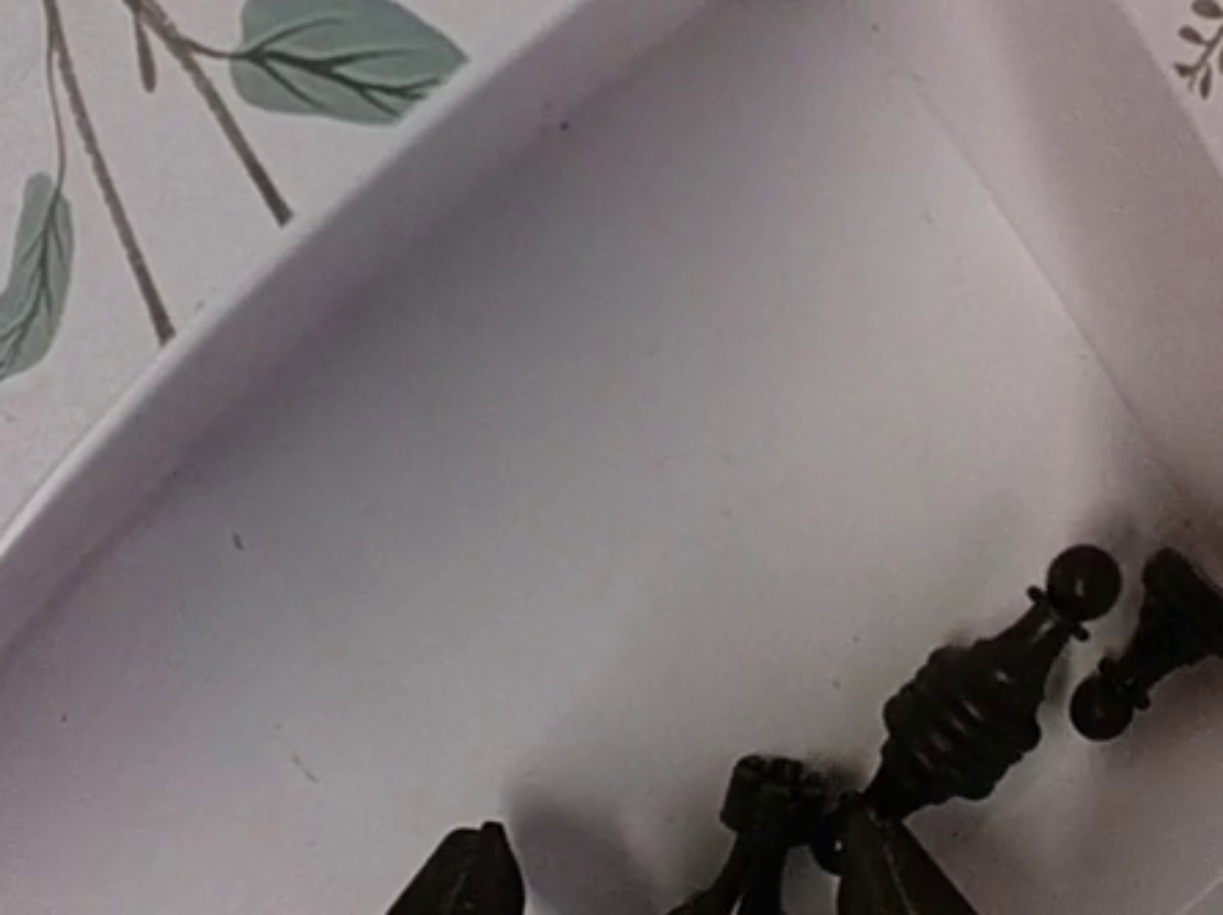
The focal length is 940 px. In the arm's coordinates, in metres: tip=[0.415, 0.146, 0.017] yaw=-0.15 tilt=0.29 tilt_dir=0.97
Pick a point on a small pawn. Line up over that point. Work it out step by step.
Small pawn: pixel (1191, 625)
Going straight down, the gripper lands at: (664, 828)
Error right in the picture ≈ 0.059 m
Error up in the picture ≈ 0.023 m
Picture right, in the arm's axes = (cos(yaw), sin(yaw)) = (cos(-0.15), sin(-0.15)) = (0.989, -0.149)
Picture up, in the arm's axes = (-sin(yaw), cos(yaw)) = (0.149, 0.989)
Move = error right * picture right + error up * picture up = 0.059 * (0.989, -0.149) + 0.023 * (0.149, 0.989) = (0.062, 0.014) m
New position = tip + move = (0.415, 0.146) + (0.062, 0.014) = (0.477, 0.160) m
Distance to move = sqrt(0.062^2 + 0.014^2) = 0.064 m
Lined up before the move (within 0.02 m)? 0.064 >= 0.02, so no
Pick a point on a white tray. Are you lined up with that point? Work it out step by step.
White tray: pixel (817, 289)
Going straight down, the gripper lands at: (664, 828)
Error right in the picture ≈ 0.017 m
Error up in the picture ≈ 0.060 m
Picture right, in the arm's axes = (cos(yaw), sin(yaw)) = (cos(-0.15), sin(-0.15)) = (0.989, -0.149)
Picture up, in the arm's axes = (-sin(yaw), cos(yaw)) = (0.149, 0.989)
Move = error right * picture right + error up * picture up = 0.017 * (0.989, -0.149) + 0.060 * (0.149, 0.989) = (0.026, 0.057) m
New position = tip + move = (0.415, 0.146) + (0.026, 0.057) = (0.441, 0.203) m
Distance to move = sqrt(0.026^2 + 0.057^2) = 0.063 m
Lined up (within 0.02 m)? 0.063 >= 0.02, so no
